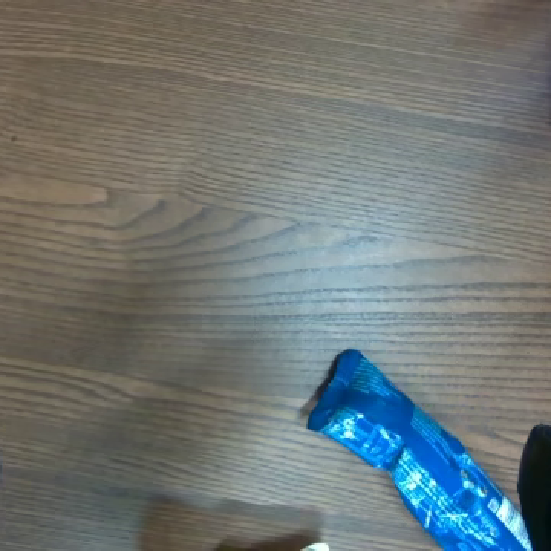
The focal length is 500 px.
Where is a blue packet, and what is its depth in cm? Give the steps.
Location: (365, 414)
Edges: (399, 491), (451, 434)
Size in pixels = sqrt((451 - 399)**2 + (491 - 434)**2) = 77 px
Physical size ~ 4.9 cm
Distance = focal length * physical size / size in pixels = 500 * 4.9 / 77 = 31.8 cm
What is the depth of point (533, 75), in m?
0.360
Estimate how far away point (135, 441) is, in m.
0.333
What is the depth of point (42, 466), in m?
0.329
